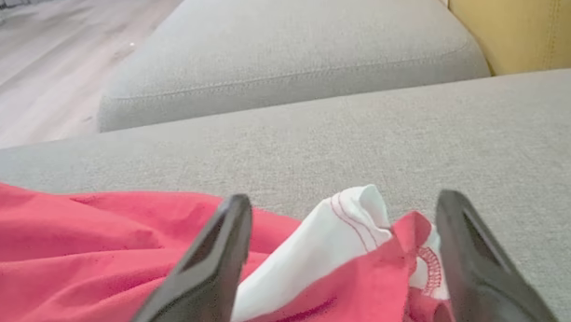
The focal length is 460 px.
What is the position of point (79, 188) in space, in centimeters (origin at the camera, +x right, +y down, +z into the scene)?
(-14.5, 1.9, 34.3)

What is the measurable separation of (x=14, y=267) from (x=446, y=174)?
0.750 ft

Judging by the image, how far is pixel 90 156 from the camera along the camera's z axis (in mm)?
393

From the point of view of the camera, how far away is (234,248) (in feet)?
0.314

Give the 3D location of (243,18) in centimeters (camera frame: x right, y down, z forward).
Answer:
(-6.6, -23.0, 75.6)

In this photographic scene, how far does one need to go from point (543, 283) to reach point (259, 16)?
64.3 centimetres

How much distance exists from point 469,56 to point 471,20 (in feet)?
0.468

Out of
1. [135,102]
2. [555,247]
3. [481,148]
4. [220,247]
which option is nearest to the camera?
[220,247]

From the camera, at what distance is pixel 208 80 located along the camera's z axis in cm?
63.1

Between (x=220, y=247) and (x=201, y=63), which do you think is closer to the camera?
(x=220, y=247)

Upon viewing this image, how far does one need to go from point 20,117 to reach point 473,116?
5.417ft

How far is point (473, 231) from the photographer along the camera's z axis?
9.1cm

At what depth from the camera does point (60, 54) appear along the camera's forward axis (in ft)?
7.419

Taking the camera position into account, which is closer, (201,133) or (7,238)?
(7,238)

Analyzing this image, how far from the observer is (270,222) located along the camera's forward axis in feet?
0.670

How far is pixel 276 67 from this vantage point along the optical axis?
24.37 inches

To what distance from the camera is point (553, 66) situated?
52.8 centimetres

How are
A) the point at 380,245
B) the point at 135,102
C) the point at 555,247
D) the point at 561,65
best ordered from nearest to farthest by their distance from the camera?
1. the point at 380,245
2. the point at 555,247
3. the point at 561,65
4. the point at 135,102

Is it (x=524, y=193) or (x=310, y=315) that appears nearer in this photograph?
(x=310, y=315)

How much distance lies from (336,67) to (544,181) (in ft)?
1.248

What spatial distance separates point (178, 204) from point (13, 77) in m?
2.156

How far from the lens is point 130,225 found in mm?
222

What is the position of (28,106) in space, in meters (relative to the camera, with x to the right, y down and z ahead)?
(-0.902, -0.190, 1.720)
